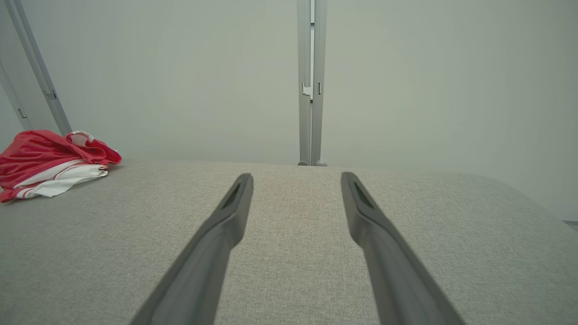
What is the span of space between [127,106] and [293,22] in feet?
2.171

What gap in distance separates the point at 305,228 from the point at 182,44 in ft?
2.252

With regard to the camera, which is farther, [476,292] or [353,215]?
[476,292]

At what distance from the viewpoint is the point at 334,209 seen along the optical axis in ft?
1.074

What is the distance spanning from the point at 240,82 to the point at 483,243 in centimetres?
68.2

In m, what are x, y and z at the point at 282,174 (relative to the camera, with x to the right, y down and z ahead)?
(-0.012, 0.026, 0.436)

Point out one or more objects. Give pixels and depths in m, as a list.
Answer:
- garment (50, 165): 0.408 m

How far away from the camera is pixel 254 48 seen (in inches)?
25.64

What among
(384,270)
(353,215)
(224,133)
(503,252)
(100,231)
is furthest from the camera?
(224,133)

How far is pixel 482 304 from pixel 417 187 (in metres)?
0.212

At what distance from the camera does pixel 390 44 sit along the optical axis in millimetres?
595

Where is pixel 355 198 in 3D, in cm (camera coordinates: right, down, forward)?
(2.7, 1.5, 9.0)

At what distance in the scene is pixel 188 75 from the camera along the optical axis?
71.6 centimetres

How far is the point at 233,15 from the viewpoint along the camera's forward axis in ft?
2.038

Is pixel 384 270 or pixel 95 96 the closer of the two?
pixel 384 270

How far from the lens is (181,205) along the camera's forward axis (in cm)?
34.4

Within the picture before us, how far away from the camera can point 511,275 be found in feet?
0.740

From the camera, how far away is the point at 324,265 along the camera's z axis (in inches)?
9.52
